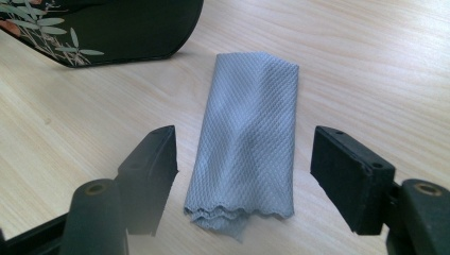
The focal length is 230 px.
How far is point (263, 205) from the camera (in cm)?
15.0
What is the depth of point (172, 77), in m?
0.211
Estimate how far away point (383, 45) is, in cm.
21.1
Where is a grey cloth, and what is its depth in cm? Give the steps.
Pixel: (249, 139)
Edge pixels: (232, 236), (272, 55)
Size in pixels = sqrt((272 - 232)^2 + (236 - 55)^2) = 185 px
Actual size: about 13.9 cm
Depth = focal length * actual size / size in pixels = 230 * 13.9 / 185 = 17.3 cm
